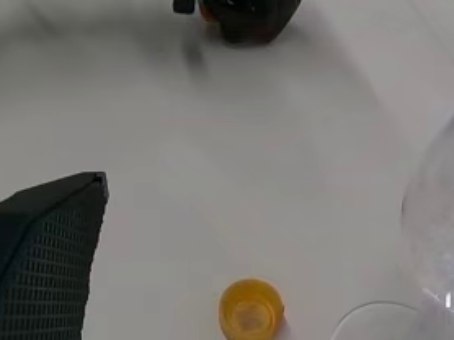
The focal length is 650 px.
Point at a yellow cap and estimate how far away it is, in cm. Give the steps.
Position in the image: (252, 303)
Endpoints: (219, 313), (283, 313)
Apparent size = 283 − 219 = 64 px
Real size ≈ 3.1 cm
Distance = focal length × real size ÷ apparent size = 650 × 3.1 ÷ 64 = 31.5 cm
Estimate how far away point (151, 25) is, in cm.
44.3
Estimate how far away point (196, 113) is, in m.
0.394
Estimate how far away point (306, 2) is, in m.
0.470
